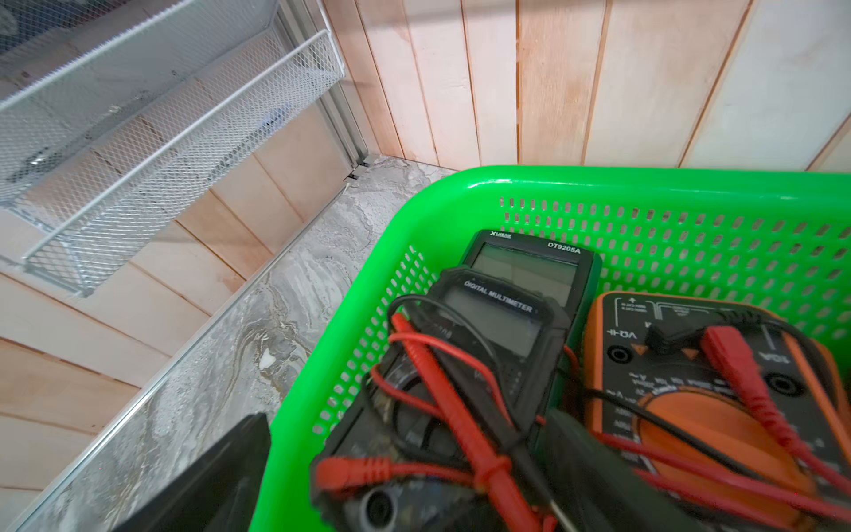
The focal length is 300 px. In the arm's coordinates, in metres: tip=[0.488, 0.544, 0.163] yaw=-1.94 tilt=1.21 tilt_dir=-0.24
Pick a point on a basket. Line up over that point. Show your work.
Basket: at (599, 182)
Going straight down, the gripper lands at: (481, 490)
Error right in the picture ≈ 0.108 m
Error up in the picture ≈ 0.130 m
Picture right, in the arm's axes = (cos(yaw), sin(yaw)) = (cos(-1.94), sin(-1.94)) = (-0.361, -0.933)
Picture up, in the arm's axes = (-sin(yaw), cos(yaw)) = (0.933, -0.361)
Move = error right × picture right + error up × picture up = 0.108 × (-0.361, -0.933) + 0.130 × (0.933, -0.361) = (0.082, -0.148) m
Target = tip + move = (0.488, 0.544) + (0.082, -0.148) = (0.570, 0.396) m
Length of the move = √(0.082² + (-0.148)²) = 0.169 m
Already lined up (within 0.02 m)? 0.169 ≥ 0.02, so no
